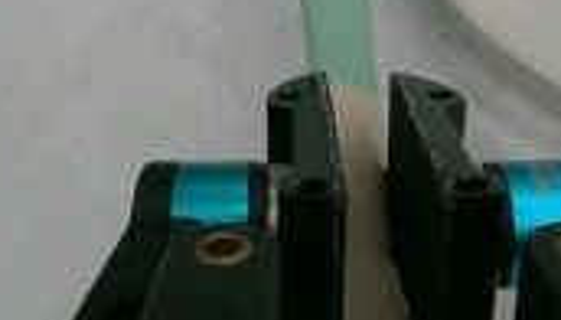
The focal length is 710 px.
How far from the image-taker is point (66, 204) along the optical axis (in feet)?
0.626

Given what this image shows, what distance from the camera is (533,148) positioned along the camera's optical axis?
0.152 meters

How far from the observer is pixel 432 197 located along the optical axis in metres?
0.081

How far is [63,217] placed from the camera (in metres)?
0.189

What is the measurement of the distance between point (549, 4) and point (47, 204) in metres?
0.136

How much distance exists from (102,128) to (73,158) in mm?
11

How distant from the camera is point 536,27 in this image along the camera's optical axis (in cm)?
15.1

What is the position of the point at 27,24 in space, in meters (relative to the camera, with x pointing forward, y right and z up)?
(0.231, -0.083, 0.045)

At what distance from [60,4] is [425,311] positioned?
182 millimetres

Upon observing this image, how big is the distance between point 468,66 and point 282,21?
5.4 centimetres

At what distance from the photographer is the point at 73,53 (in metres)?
0.217

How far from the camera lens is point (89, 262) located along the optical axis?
0.179 metres

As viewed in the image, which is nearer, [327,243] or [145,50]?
[327,243]

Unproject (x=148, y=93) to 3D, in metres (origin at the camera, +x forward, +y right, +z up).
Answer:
(0.198, -0.037, 0.019)

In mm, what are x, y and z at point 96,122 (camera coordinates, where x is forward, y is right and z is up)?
(200, -52, 11)

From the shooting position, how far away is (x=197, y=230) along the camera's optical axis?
0.073 m

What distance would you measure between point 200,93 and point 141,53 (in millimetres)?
27

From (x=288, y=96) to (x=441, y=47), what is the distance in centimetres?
7.9

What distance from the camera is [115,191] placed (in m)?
0.187
